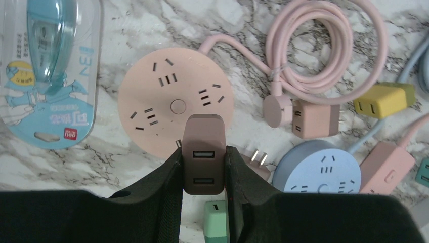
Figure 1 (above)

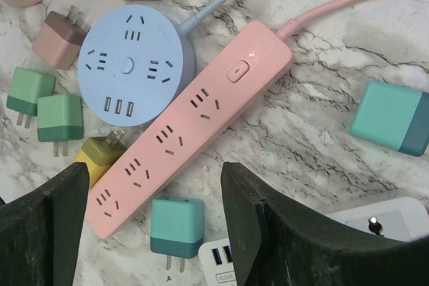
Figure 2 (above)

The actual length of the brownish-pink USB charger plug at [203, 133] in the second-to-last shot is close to 5 centimetres.
